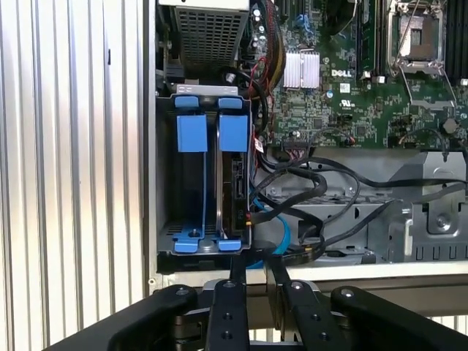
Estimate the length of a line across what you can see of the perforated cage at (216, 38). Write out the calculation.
True size ≈ 4.9 cm
Edge pixels: (181, 36), (239, 40)
Size in pixels = sqrt((239 - 181)^2 + (40 - 36)^2) = 58 px
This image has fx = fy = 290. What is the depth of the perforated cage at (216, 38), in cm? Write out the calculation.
Depth = focal length * true size / size in pixels = 290 * 4.9 / 58 = 24.5 cm
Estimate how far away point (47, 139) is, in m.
0.34
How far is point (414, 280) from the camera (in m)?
0.22
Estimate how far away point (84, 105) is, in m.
0.34
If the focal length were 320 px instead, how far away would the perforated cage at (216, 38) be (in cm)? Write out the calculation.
Depth = focal length * true size / size in pixels = 320 * 4.9 / 58 = 27.0 cm
